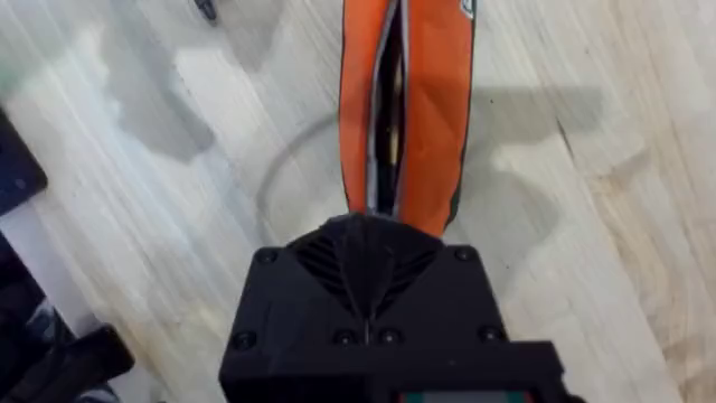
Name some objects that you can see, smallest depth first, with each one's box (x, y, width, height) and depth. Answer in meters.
1. orange pencil case: [339, 0, 135, 236]; 0.192 m
2. black plastic object: [0, 110, 47, 105]; 0.333 m
3. black plastic object: [0, 326, 134, 77]; 0.358 m

